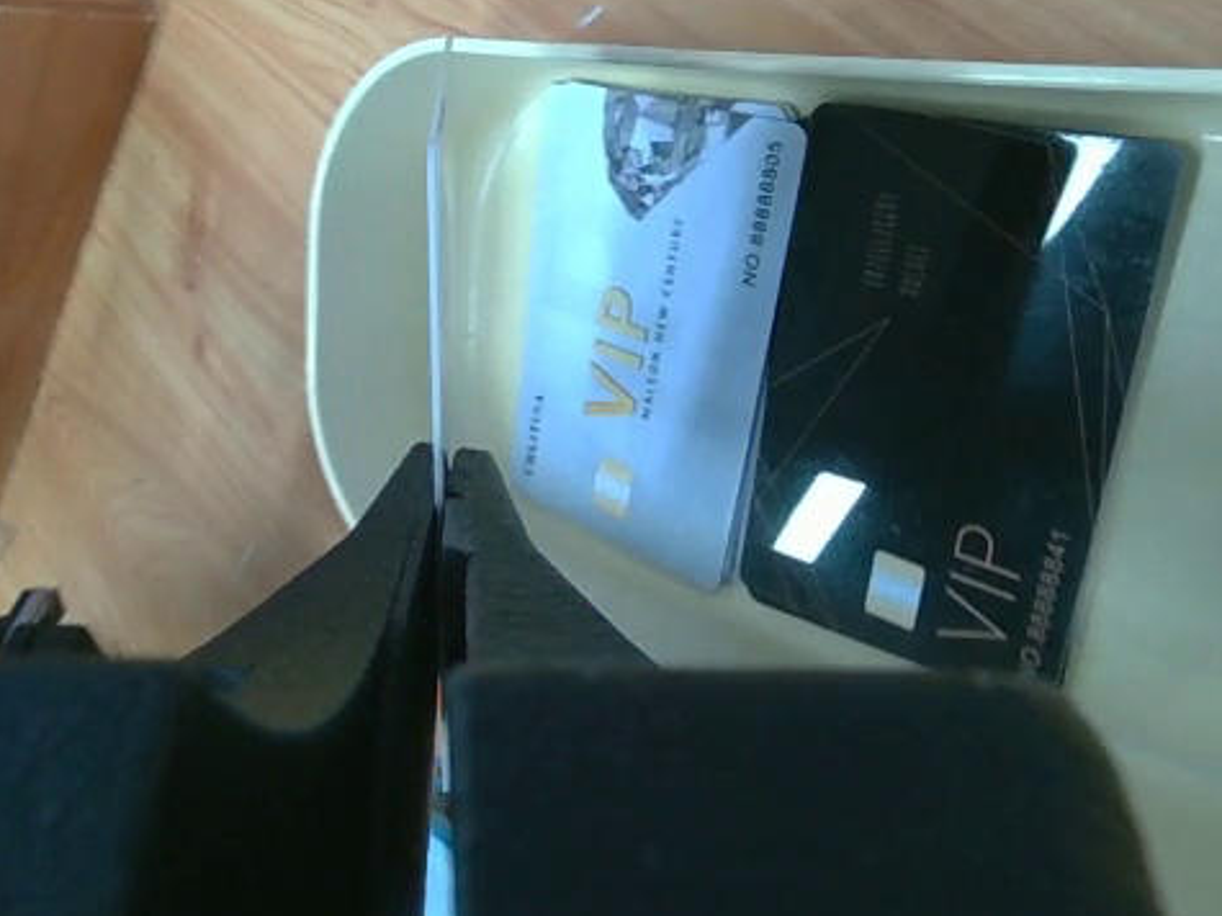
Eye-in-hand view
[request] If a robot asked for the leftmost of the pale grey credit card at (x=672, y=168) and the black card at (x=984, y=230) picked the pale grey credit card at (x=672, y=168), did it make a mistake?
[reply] no
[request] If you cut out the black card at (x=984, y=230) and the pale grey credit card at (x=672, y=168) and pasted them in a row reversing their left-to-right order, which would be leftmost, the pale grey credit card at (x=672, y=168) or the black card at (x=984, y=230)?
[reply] the black card
